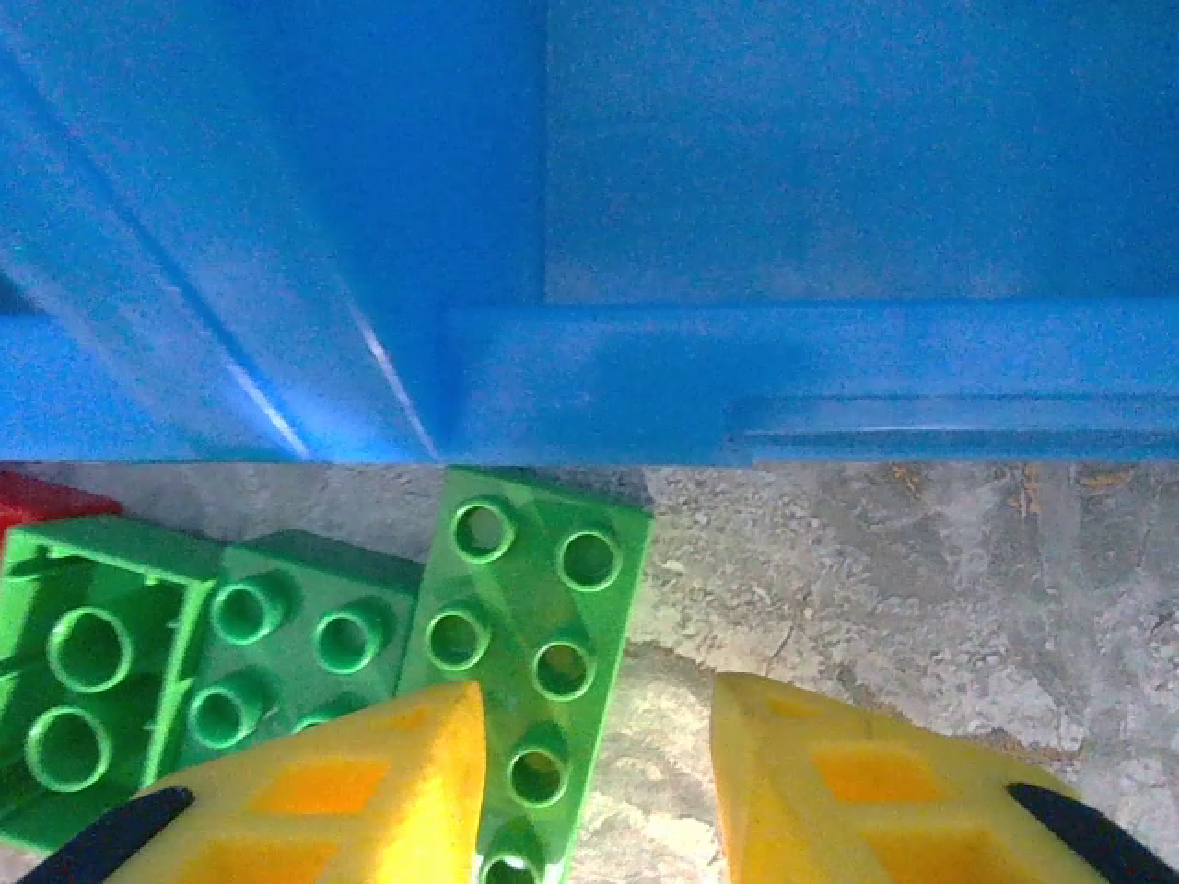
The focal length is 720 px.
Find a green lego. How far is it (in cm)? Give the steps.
Pixel: (535, 569)
Opposite edges: (407, 658), (604, 706)
Size in the image = √((604 − 407)² + (706 − 658)²) = 203 px
Physical size ≈ 3.0 cm
Depth = focal length × physical size / size in the image = 720 × 3.0 / 203 = 10.6 cm
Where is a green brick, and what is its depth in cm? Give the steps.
Pixel: (308, 616)
Opposite edges: (205, 641), (397, 684)
Size in the image = √((397 − 205)² + (684 − 641)²) = 197 px
Physical size ≈ 3.1 cm
Depth = focal length × physical size / size in the image = 720 × 3.1 / 197 = 11.3 cm
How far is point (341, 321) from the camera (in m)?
0.053
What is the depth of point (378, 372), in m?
0.058
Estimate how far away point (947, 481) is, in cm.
11.8
